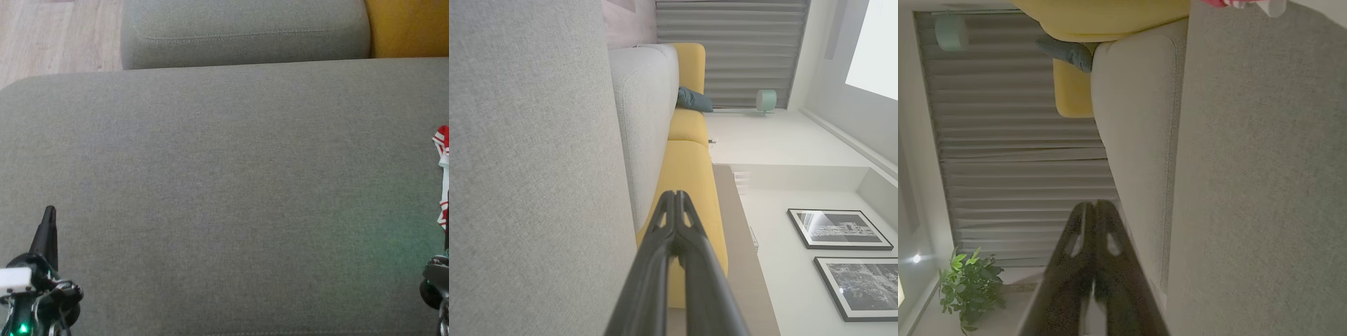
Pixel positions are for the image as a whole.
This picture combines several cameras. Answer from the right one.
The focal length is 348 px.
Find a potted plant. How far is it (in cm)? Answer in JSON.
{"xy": [972, 287], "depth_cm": 355.4}
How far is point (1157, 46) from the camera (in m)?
0.646
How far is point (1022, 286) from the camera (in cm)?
391.0
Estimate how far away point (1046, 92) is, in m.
3.697
